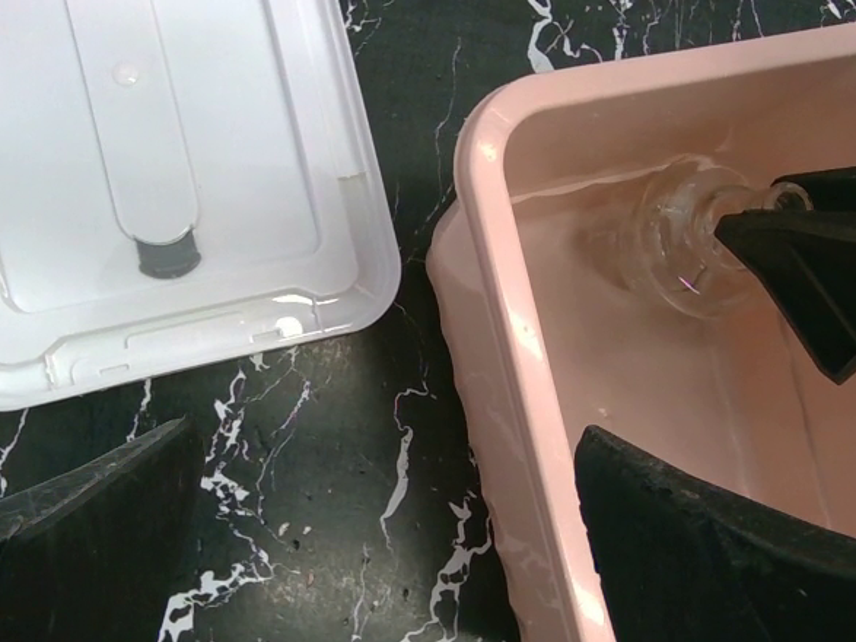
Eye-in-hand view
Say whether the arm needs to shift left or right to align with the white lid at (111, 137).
Left.
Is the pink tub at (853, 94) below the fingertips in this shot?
No.
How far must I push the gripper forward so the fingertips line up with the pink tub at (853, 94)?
16.2 centimeters.
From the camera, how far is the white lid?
30.1 centimeters.
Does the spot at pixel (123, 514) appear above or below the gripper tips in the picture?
Below.
